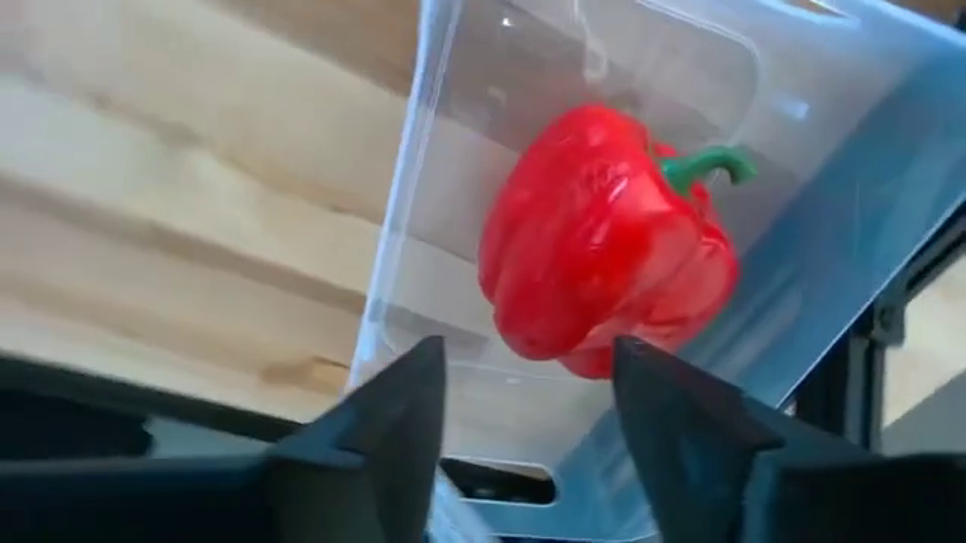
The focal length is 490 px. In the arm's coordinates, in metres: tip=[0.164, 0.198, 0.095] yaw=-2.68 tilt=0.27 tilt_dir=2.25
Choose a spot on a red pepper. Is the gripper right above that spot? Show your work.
Red pepper: pixel (609, 261)
Where the gripper would land: (525, 276)
Gap right in the image ≈ 0.020 m
Gap up in the image ≈ 0.009 m
Image right, in the arm's axes = (cos(yaw), sin(yaw)) = (cos(-2.68), sin(-2.68)) = (-0.895, -0.445)
Image up, in the arm's axes = (-sin(yaw), cos(yaw)) = (0.445, -0.895)
Move = gap right × image right + gap up × image up = 0.020 × (-0.895, -0.445) + 0.009 × (0.445, -0.895) = (-0.014, -0.017) m
Goal = tip + move = (0.164, 0.198) + (-0.014, -0.017) = (0.150, 0.181) m
Length of the move = √((-0.014)² + (-0.017)²) = 0.022 m
Lined up (within 0.02 m)? 0.022 ≥ 0.02, so no
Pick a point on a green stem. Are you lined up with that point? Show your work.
Green stem: pixel (735, 165)
Where the gripper would land: (525, 276)
Gap right in the image ≈ 0.091 m
Gap up in the image ≈ 0.002 m
Image right, in the arm's axes = (cos(yaw), sin(yaw)) = (cos(-2.68), sin(-2.68)) = (-0.895, -0.445)
Image up, in the arm's axes = (-sin(yaw), cos(yaw)) = (0.445, -0.895)
Move = gap right × image right + gap up × image up = 0.091 × (-0.895, -0.445) + 0.002 × (0.445, -0.895) = (-0.081, -0.042) m
Goal = tip + move = (0.164, 0.198) + (-0.081, -0.042) = (0.083, 0.156) m
Length of the move = √((-0.081)² + (-0.042)²) = 0.091 m
Lined up (within 0.02 m)? 0.091 ≥ 0.02, so no
